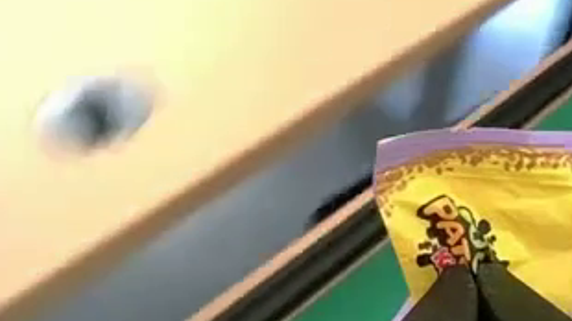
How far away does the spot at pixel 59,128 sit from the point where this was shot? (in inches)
17 in
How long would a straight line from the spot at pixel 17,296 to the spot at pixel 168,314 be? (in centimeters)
8 cm
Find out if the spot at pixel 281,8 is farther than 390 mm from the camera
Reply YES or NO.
YES
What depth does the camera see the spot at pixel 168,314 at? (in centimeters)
37 cm
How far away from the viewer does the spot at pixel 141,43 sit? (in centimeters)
48 cm
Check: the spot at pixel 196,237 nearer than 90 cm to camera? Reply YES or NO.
YES
